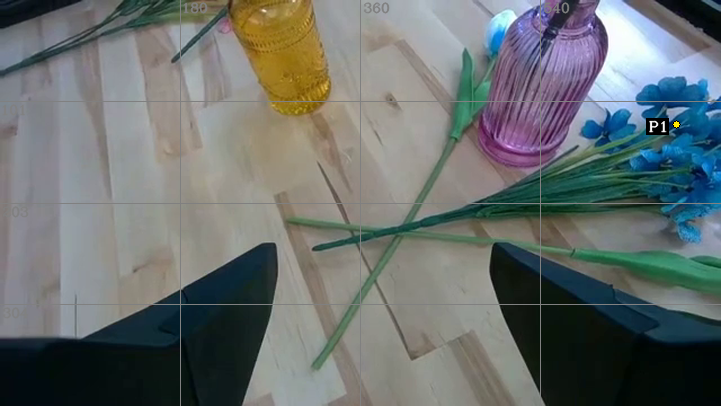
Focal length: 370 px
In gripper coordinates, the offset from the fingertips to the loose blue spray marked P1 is 8.5 inches right, 0.6 inches up and 6.5 inches forward.
